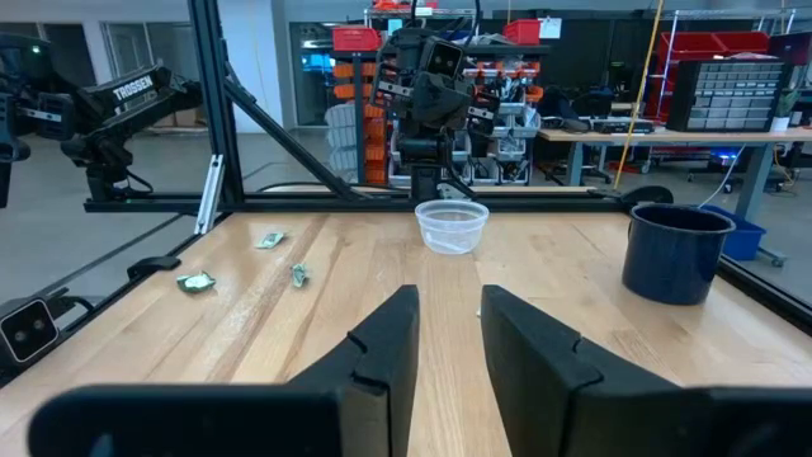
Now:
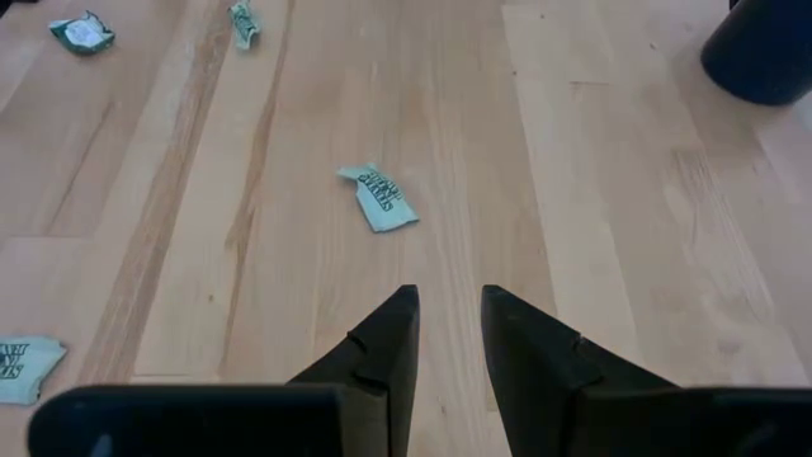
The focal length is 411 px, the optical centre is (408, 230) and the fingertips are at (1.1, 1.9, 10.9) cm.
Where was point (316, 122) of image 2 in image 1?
[341, 323]
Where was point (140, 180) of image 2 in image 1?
[211, 356]
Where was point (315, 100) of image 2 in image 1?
[342, 312]
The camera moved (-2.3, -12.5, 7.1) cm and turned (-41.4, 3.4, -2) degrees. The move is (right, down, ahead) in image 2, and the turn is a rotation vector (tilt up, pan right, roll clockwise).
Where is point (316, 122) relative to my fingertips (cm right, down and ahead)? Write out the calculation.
Same point in image 1: (341, 323)
Lens distortion: small
Without the rotation = (341, 323) rotated by (41.4, -3.4, 2) degrees = (308, 1)
Disparity in y = 1 - 122 = -121 px
Pixels from centre = 1 - 230 = -229 px
Depth = (focal length × move down - pixels from centre × move ahead) / disparity = (411 × (-12.5) - (-229) × 7.1) / (-121) = (-5137.5 - (-1625.9)) / (-121) = -3511.6 / (-121) = 29.0 cm
Right of the camera = (x - centre x) × depth / focal length = (316 - 408) × 29.0 / 411 = -6.5 cm
Down from the camera = (y - centre y) × depth / focal length = (122 - 230) × 29.0 / 411 = -7.6 cm
From the fingertips = (right, down, depth) - fingertips = (-6.5, -7.6, 29.0) - (1.1, 1.9, 10.9) = (-7.6, -9.5, 18.1) cm
Is that point where the fingertips would close? no
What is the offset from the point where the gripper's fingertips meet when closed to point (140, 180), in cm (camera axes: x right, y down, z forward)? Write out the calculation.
Same point in image 1: (211, 356)
Lens distortion: small
Without the rotation = (211, 356) rotated by (41.4, -3.4, 2) degrees = (168, 34)
Disparity in y = 34 - 180 = -146 px
Pixels from centre = 34 - 230 = -196 px
Depth = (focal length × move down - pixels from centre × move ahead) / disparity = (411 × (-12.5) - (-196) × 7.1) / (-146) = (-5137.5 - (-1391.6)) / (-146) = -3745.9 / (-146) = 25.7 cm
Right of the camera ≈ -17.0 cm
Down from the camera ≈ -3.1 cm
From the fingertips = (right, down, depth) - fingertips = (-17.0, -3.1, 25.7) - (1.1, 1.9, 10.9) = (-18.1, -5.0, 14.8) cm
Is that point where the fingertips would close? no
